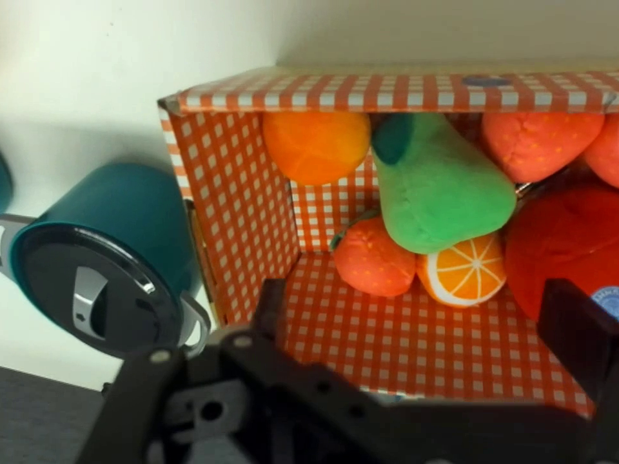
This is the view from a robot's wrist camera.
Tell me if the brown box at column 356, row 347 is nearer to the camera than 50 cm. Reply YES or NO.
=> YES
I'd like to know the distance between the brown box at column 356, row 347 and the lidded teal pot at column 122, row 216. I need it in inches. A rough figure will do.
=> 6 in
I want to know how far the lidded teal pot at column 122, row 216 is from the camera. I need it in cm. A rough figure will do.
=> 28 cm
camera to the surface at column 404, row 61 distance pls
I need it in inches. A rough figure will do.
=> 10 in
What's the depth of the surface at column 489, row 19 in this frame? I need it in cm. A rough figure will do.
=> 23 cm
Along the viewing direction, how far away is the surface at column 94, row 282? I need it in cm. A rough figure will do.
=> 28 cm
